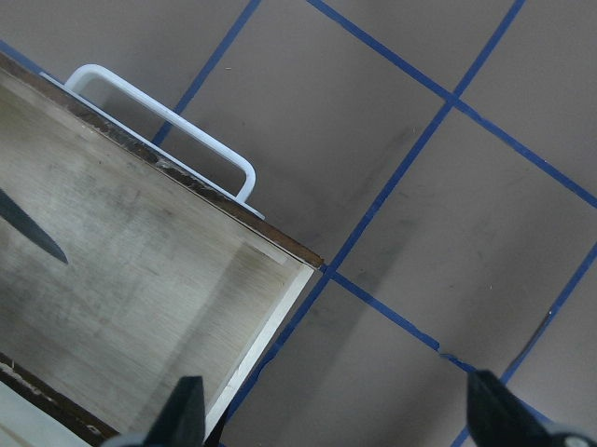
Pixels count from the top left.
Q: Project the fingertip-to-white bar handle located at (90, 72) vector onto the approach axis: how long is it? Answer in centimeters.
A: 19.6 centimeters.
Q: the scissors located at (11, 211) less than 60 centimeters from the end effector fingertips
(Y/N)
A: Y.
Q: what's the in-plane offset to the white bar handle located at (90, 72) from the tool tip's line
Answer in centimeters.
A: Left 17.9 centimeters, up 16.1 centimeters.
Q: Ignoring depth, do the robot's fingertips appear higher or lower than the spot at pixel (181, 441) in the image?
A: Higher.
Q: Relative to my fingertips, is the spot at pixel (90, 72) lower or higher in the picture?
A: Higher.
